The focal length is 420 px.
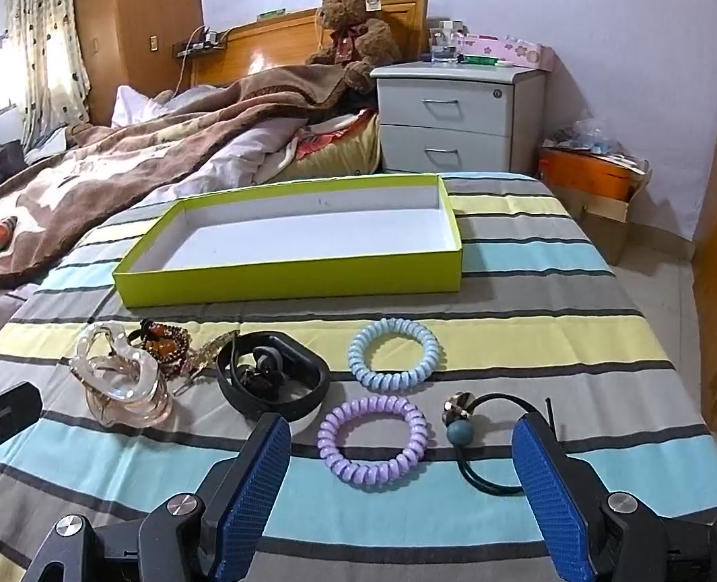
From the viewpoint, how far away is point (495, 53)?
109.6 cm

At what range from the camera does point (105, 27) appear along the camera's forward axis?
165.5 centimetres

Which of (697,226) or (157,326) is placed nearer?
(157,326)

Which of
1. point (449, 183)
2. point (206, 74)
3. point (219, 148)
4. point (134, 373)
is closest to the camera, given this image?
point (134, 373)

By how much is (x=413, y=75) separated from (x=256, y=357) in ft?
3.278

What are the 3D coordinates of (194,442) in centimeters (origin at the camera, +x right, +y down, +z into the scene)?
(-9.0, 8.0, 20.2)

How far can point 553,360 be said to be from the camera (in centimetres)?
22.2

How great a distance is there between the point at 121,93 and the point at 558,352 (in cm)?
234.0

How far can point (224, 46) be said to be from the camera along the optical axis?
1831 millimetres

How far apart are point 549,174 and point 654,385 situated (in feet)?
3.578

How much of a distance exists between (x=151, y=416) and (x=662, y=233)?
1562 millimetres

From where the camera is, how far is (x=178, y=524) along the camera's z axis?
0.067 metres

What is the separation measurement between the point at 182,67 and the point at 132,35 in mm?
383

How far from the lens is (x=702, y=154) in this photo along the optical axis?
96.7 cm

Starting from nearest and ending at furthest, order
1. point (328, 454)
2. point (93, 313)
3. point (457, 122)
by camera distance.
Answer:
point (328, 454), point (93, 313), point (457, 122)

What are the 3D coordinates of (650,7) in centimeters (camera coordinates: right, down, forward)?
(89.2, -94.3, 83.9)

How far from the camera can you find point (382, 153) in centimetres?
118.6

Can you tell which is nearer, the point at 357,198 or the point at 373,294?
the point at 373,294

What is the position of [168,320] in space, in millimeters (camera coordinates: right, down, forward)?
(-147, 21, 296)

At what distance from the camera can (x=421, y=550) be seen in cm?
14.5

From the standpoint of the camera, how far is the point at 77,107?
2.090 meters

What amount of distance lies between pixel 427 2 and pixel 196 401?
1.525m
